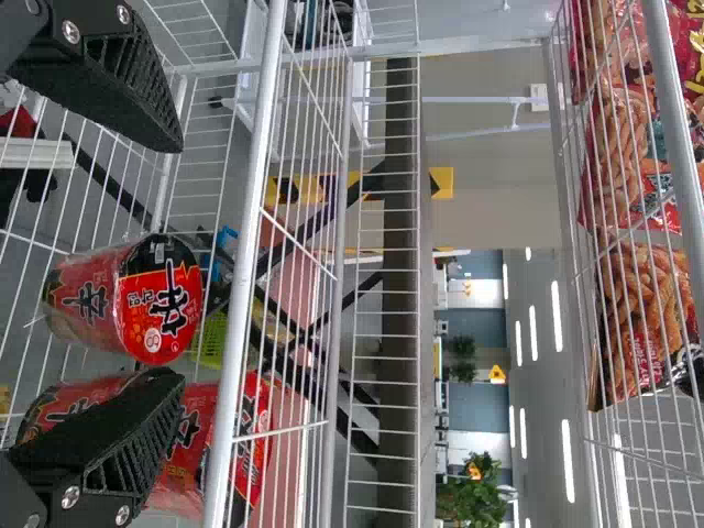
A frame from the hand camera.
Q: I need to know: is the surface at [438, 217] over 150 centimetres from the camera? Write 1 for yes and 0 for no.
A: 1
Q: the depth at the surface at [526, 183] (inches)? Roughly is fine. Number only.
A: 63
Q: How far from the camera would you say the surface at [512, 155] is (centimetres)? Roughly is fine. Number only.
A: 162
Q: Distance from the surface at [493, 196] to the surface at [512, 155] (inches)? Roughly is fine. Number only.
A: 7
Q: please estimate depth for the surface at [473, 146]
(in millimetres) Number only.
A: 1671
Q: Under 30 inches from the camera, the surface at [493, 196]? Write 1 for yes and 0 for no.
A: 0
